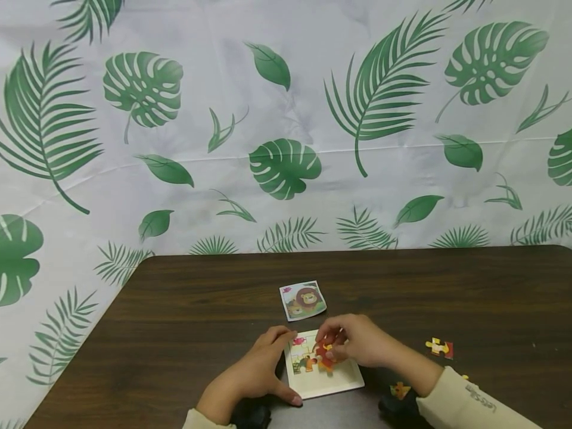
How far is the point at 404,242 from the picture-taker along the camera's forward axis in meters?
0.673

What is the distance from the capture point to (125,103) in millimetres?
530

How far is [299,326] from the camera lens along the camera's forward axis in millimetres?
512

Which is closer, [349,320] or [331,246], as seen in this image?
[349,320]

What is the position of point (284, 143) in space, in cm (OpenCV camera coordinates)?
(-0.2, -15.5, 56.3)

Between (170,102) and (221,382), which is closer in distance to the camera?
(221,382)

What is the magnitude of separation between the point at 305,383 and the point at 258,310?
0.551 ft

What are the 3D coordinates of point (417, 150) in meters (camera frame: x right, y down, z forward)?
(0.264, -0.142, 0.559)

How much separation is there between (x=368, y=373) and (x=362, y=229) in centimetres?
32.8

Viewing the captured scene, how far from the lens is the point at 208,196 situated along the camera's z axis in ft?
2.085

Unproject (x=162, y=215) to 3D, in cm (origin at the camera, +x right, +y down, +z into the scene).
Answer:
(-27.8, 0.2, 65.5)

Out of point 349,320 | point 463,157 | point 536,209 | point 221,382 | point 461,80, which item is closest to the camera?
point 221,382

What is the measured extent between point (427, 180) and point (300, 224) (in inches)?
11.63

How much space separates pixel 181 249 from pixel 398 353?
545mm

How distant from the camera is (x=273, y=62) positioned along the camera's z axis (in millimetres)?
482

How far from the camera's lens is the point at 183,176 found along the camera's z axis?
0.608m

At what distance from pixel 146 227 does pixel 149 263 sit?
0.106m

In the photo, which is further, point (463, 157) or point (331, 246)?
point (331, 246)

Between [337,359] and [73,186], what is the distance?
21.66 inches

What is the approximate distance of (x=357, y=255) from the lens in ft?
2.255

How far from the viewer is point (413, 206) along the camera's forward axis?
2.049 ft

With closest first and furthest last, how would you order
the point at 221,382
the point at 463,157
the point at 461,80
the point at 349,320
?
the point at 221,382 → the point at 349,320 → the point at 461,80 → the point at 463,157

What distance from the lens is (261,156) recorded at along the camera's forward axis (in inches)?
22.82
